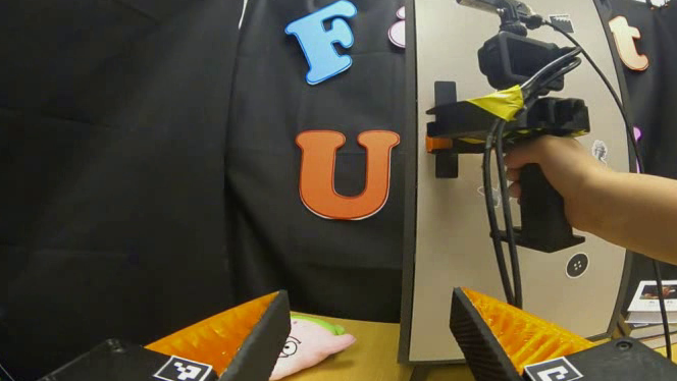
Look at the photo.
Does the surface at 301,39 or the tall beige cabinet at 445,260 sit farther from the camera? Reply in plain English. Seen from the camera, of the surface at 301,39 and the tall beige cabinet at 445,260 the further one is the surface at 301,39.
Does the surface at 307,93 or the surface at 421,88 sit farther from the camera? Reply in plain English. Seen from the camera, of the surface at 307,93 and the surface at 421,88 the further one is the surface at 307,93.
Does the surface at 372,38 or the surface at 364,357 sit farther from the camera? Reply in plain English. Seen from the camera, of the surface at 372,38 and the surface at 364,357 the further one is the surface at 372,38.
Please tell me the depth of the surface at 301,20 as seen from the camera. No need to be exact. Reply in plain English. Along the camera's viewing axis, the surface at 301,20 is 1036 mm out.
how far away is the surface at 246,33 from the camera in this shot
No need to be exact. Reply in plain English. The depth of the surface at 246,33 is 1036 mm.
How far is the surface at 307,93 to the tall beige cabinet at 445,260? No need to be exact. Reply in plain English. A straight line from the surface at 307,93 to the tall beige cabinet at 445,260 would be 790 mm long.
